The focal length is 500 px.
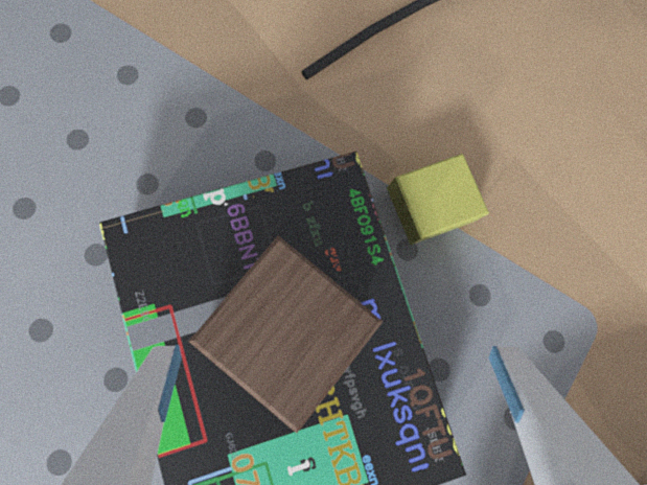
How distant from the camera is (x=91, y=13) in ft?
0.849

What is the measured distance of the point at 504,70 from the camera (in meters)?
0.278

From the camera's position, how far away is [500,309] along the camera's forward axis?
0.254 metres

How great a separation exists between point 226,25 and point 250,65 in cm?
2.7

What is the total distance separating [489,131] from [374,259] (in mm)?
115

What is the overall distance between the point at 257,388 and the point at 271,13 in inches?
8.17

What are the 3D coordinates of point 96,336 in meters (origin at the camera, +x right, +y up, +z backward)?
(-0.108, -0.045, -0.231)

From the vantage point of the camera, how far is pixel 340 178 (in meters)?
0.211

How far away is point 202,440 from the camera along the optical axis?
0.187 metres

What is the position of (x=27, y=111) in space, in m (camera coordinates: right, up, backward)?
(-0.151, 0.067, -0.246)

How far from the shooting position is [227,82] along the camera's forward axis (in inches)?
10.24

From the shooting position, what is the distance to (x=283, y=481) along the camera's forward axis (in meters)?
0.188

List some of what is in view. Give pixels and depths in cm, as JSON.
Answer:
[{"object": "box", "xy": [218, 418], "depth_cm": 18.9}, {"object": "cube", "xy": [286, 332], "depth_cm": 15.5}, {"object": "block", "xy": [436, 199], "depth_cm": 23.8}]

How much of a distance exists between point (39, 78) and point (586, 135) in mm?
292

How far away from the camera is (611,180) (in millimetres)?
273
